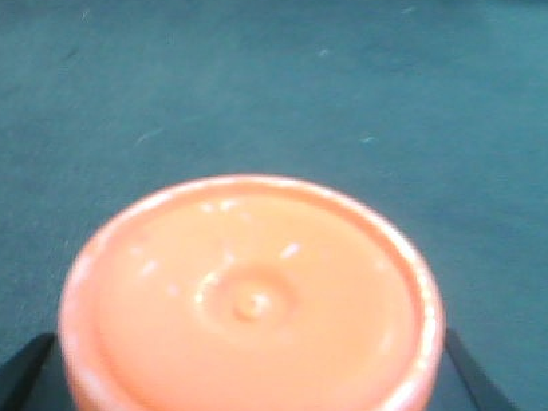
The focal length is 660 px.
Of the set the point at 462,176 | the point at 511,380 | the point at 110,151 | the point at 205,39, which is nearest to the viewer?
the point at 511,380

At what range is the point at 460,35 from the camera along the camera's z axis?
596mm

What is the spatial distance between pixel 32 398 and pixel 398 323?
0.051 m

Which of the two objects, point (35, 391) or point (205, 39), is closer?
point (35, 391)

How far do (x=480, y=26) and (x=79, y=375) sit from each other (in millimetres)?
603

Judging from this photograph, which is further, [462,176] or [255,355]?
[462,176]

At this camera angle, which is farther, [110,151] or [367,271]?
[110,151]

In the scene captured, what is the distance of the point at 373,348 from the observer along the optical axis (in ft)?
0.277

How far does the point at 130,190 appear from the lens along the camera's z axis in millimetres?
387

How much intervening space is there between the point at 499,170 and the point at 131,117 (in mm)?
250

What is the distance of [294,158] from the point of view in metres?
0.433

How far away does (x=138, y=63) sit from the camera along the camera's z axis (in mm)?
491

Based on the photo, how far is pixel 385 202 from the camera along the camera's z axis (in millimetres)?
414

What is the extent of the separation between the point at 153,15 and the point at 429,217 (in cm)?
29.0

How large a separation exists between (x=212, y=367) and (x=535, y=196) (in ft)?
1.319

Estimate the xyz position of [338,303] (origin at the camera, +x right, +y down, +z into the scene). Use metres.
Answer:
(0.009, 0.013, 0.089)

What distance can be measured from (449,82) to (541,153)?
0.096 m

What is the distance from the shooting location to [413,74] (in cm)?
53.9

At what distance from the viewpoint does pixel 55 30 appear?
50.9cm

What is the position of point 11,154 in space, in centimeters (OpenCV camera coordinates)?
(-16.0, -3.1, 39.6)

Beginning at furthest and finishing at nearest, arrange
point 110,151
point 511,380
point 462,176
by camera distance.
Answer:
point 462,176 > point 110,151 > point 511,380

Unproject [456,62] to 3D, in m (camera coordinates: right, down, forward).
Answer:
(0.151, -0.120, 0.561)

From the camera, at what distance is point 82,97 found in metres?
0.449
